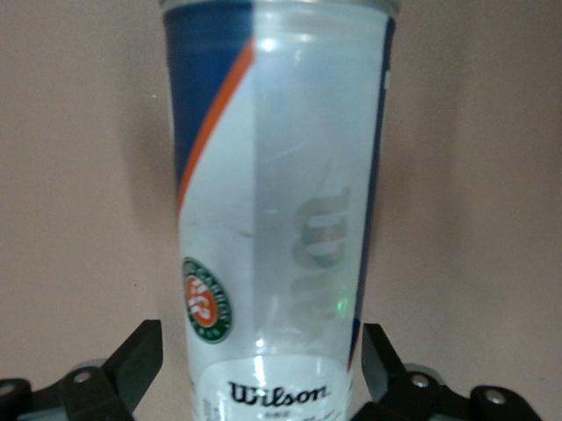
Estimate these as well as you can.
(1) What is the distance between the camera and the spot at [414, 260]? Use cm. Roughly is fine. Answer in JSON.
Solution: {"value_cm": 18}
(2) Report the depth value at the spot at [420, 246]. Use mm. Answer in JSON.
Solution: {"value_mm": 174}
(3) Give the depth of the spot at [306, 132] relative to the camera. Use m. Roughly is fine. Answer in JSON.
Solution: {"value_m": 0.09}
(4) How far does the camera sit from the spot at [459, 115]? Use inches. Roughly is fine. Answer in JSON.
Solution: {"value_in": 6}
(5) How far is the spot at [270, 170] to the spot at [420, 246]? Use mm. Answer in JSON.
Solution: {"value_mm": 115}
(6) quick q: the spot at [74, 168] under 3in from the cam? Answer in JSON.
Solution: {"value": false}
